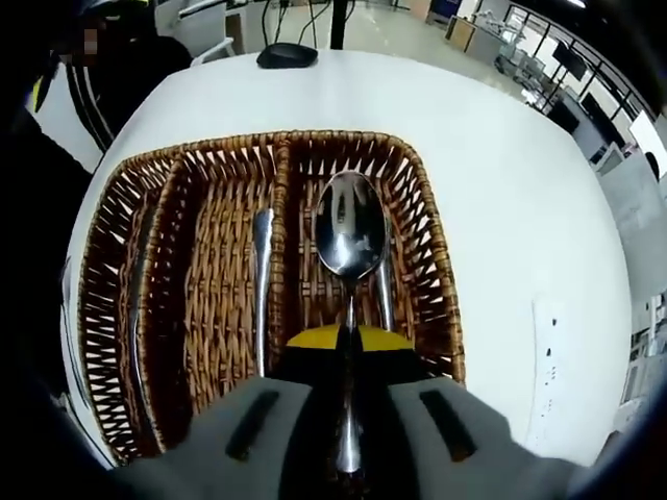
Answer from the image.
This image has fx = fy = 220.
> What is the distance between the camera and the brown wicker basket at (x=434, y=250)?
10.7 centimeters
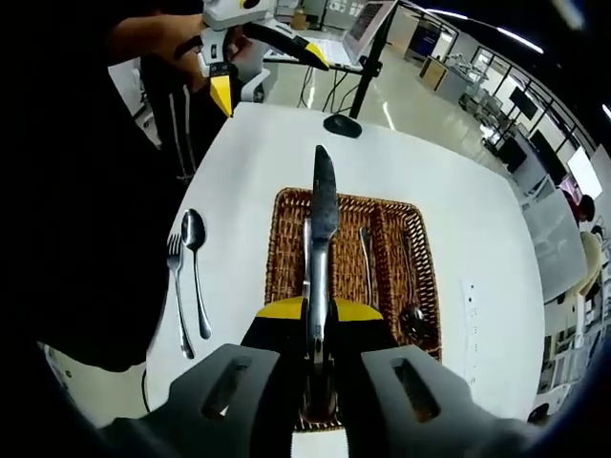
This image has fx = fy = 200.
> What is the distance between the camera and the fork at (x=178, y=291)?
23.4 centimeters
